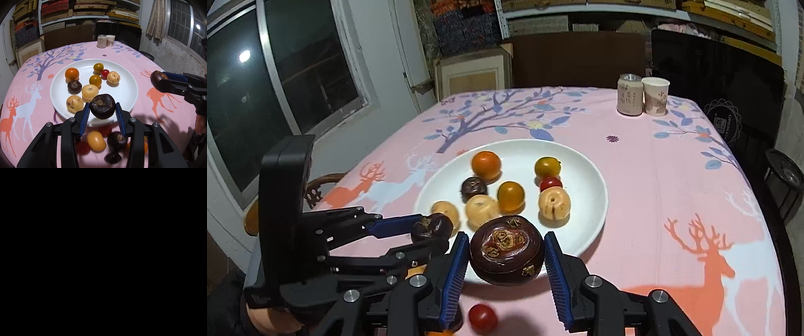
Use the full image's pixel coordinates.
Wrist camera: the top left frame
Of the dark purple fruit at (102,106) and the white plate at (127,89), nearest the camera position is the dark purple fruit.
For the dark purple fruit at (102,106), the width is 4 cm.
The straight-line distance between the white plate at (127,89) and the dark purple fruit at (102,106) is 15 cm.
